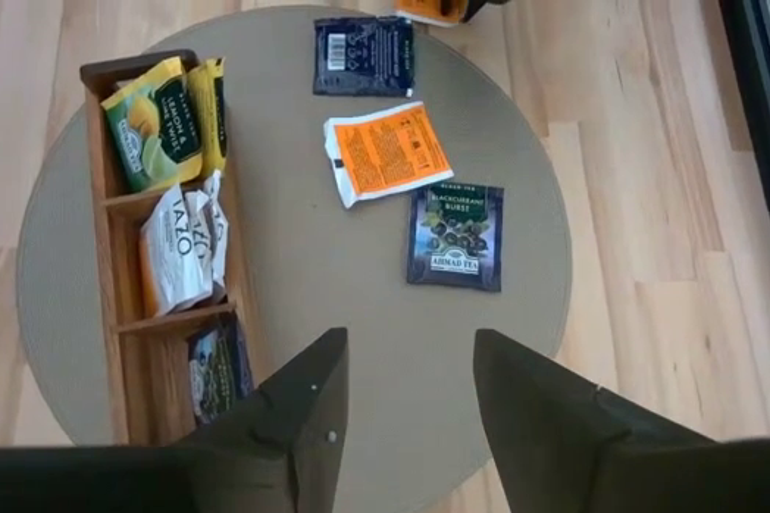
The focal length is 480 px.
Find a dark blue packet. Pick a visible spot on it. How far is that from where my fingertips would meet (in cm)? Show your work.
Where the fingertips would meet: pixel (417, 348), depth ≈ 10.9 cm
Dark blue packet: pixel (363, 55), depth ≈ 35.8 cm
Ahead = object depth − fingertip depth = 35.8 − 10.9 = 24.9 cm
Right of the fingertips ≈ -1.7 cm
Down from the fingertips ≈ -17.9 cm
Distance = √(ahead² + right² + down²) = √(24.9² + (-1.7)² + (-17.9)²) = 30.7 cm
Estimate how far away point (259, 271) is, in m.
0.32
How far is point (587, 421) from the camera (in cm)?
6.4
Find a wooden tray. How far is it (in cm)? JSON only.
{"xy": [128, 268], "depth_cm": 29.0}
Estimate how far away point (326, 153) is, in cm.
34.3
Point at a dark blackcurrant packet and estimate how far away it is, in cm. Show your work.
Pixel: (457, 234)
Edges: (453, 286), (459, 185)
Span in the image = √((459 − 453)² + (286 − 185)²) = 101 px
True span ≈ 7.3 cm
Depth = focal length × true span ÷ span in the image = 480 × 7.3 ÷ 101 = 34.7 cm
